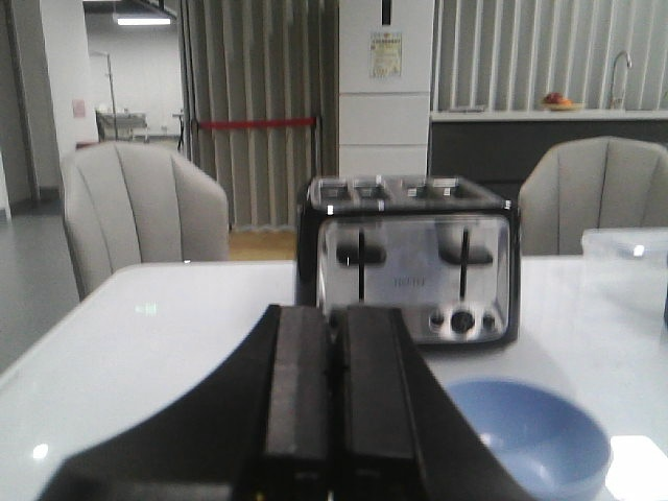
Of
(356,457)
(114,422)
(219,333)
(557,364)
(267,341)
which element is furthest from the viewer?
(219,333)

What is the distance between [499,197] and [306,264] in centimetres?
23.7

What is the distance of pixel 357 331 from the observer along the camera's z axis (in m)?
0.104

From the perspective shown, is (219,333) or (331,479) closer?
(331,479)

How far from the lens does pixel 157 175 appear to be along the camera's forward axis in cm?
155.4

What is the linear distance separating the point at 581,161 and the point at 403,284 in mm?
1343

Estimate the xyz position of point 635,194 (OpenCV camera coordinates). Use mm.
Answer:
(925, -100, 1591)

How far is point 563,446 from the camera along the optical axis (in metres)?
0.402

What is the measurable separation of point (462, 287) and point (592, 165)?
1316 mm

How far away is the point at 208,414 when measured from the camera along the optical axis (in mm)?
74

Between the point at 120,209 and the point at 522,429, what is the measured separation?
1.330m

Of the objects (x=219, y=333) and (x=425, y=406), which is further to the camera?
(x=219, y=333)

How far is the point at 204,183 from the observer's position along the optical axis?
1588mm

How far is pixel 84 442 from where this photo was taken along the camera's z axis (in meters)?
0.450

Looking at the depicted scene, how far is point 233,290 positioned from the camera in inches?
31.68

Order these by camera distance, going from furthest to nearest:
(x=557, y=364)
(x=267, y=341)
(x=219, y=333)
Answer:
(x=219, y=333)
(x=557, y=364)
(x=267, y=341)

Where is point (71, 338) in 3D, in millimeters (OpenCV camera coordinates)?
(-328, 139, 643)

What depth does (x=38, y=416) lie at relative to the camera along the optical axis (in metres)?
0.484

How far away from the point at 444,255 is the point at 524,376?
15.4cm

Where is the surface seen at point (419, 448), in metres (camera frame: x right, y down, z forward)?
(0.012, 0.031, 0.073)

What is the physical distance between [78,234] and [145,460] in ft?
4.745

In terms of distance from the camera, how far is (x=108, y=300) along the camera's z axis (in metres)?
0.768
